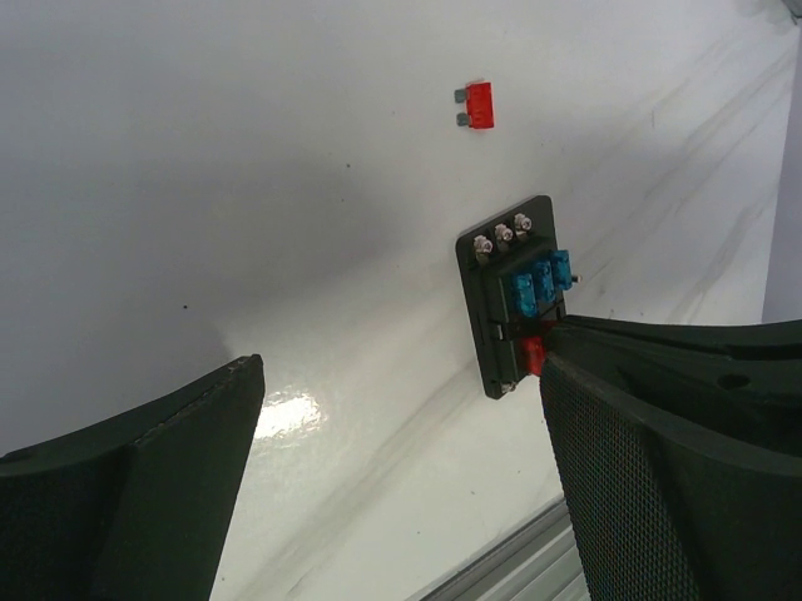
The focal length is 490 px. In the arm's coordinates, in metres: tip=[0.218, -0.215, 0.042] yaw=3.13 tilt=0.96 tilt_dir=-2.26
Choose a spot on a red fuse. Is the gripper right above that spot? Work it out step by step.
Red fuse: pixel (478, 94)
Where the gripper would land: (317, 339)
Offset right in the picture ≈ 0.079 m
Offset up in the picture ≈ 0.094 m
Picture right, in the arm's axes = (cos(yaw), sin(yaw)) = (cos(3.13), sin(3.13)) = (-1.000, 0.012)
Picture up, in the arm's axes = (-sin(yaw), cos(yaw)) = (-0.012, -1.000)
Move = offset right * picture right + offset up * picture up = 0.079 * (-1.000, 0.012) + 0.094 * (-0.012, -1.000) = (-0.080, -0.093) m
Goal = tip + move = (0.218, -0.215) + (-0.080, -0.093) = (0.138, -0.308) m
Length of the move = sqrt((-0.080)^2 + (-0.093)^2) = 0.123 m
Lined up (within 0.02 m)? 0.123 >= 0.02, so no
